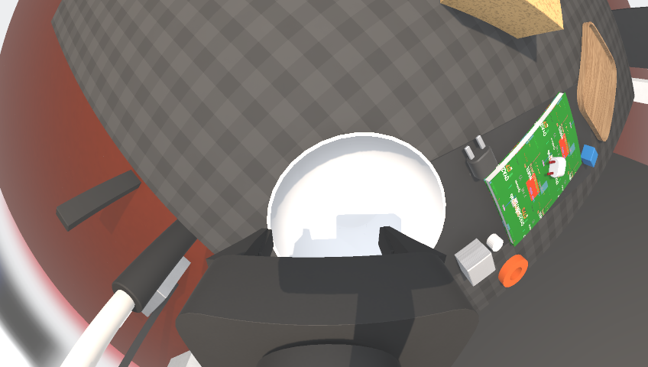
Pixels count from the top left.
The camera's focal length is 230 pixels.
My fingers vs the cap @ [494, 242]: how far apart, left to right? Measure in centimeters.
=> Something like 26.7 cm right.
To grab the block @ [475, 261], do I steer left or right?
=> The block @ [475, 261]? right.
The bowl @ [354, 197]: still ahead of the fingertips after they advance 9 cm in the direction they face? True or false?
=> True.
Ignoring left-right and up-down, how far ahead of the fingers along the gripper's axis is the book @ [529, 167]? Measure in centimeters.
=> Roughly 12.5 cm ahead of the tips.
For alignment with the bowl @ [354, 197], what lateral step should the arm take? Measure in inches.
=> My estimate is 1.4 in right.
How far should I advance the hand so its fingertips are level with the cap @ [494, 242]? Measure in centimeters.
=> About 12.2 cm along the axis.
